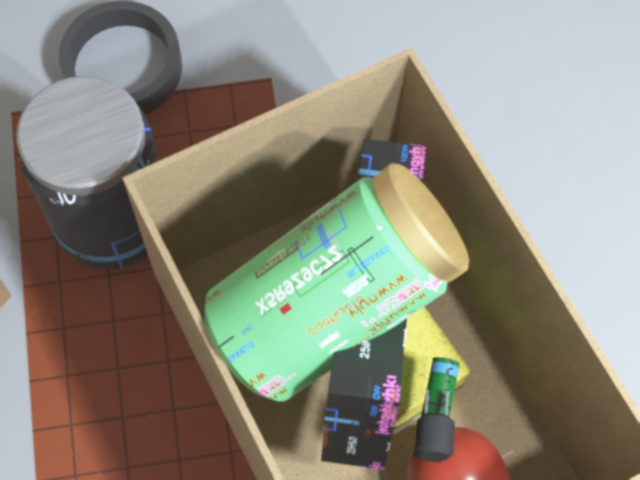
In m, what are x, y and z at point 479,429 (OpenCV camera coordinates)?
(0.111, 0.132, 0.860)

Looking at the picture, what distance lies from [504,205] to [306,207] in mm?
214

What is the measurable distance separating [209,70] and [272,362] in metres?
0.348

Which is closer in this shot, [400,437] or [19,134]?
[19,134]

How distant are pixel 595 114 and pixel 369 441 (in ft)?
1.199

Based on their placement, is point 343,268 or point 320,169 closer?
point 343,268

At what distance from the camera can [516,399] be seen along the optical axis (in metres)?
0.869

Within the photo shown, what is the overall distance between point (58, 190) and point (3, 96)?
21.0 cm

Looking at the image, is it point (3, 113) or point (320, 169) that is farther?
point (3, 113)

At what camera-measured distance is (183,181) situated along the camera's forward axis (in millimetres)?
782

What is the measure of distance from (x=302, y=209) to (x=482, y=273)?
0.500 ft

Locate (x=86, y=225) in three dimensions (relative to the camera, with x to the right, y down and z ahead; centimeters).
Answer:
(-15.6, -1.0, 82.5)

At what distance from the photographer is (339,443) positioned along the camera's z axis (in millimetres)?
738

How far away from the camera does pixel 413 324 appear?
2.799 feet

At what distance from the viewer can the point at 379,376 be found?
689 millimetres

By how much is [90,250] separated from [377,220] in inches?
10.95

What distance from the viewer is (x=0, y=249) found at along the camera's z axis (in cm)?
91.3

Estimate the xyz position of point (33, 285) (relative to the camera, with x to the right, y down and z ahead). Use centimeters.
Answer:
(-20.9, 3.3, 90.2)

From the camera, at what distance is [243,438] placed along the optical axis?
2.570 feet

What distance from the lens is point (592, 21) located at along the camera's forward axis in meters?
0.991

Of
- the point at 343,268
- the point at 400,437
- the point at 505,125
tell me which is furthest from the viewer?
the point at 505,125

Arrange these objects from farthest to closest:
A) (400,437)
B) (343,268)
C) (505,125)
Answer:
1. (505,125)
2. (400,437)
3. (343,268)

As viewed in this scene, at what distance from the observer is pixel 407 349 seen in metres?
0.846
